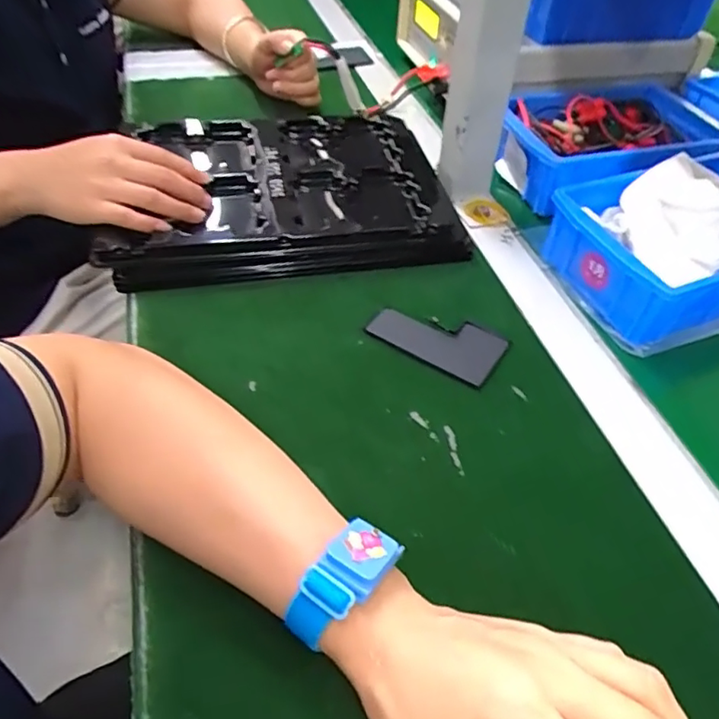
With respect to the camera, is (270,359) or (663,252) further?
(663,252)

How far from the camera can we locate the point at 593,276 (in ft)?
1.48

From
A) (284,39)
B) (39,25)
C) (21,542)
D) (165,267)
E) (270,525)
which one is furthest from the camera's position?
(21,542)

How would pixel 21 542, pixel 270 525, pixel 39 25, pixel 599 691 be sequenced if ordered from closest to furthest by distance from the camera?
pixel 599 691 < pixel 270 525 < pixel 39 25 < pixel 21 542

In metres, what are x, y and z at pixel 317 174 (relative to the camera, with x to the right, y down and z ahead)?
(-0.037, -0.163, 0.505)

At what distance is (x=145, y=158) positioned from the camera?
46.0cm

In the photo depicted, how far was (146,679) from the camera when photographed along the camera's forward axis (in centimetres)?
27.3

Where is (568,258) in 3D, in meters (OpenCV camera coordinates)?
(0.169, -0.082, 0.463)

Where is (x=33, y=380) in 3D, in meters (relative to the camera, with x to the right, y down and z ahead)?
(-0.157, 0.010, 0.275)

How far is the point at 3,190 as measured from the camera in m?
0.45

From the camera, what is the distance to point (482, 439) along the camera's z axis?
14.67 inches

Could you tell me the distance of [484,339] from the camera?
0.42m

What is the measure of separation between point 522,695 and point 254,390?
25.0 centimetres

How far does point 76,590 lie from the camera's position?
989 mm

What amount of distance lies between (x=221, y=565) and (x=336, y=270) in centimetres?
26.1

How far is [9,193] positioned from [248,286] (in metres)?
0.20

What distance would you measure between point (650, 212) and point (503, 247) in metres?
0.12

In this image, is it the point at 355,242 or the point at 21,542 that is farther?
the point at 21,542

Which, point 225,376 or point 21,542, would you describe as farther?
point 21,542

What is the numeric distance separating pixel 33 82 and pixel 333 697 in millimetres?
709

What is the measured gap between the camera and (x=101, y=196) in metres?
0.45

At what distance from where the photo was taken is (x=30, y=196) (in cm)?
45.4

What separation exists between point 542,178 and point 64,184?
1.321 ft
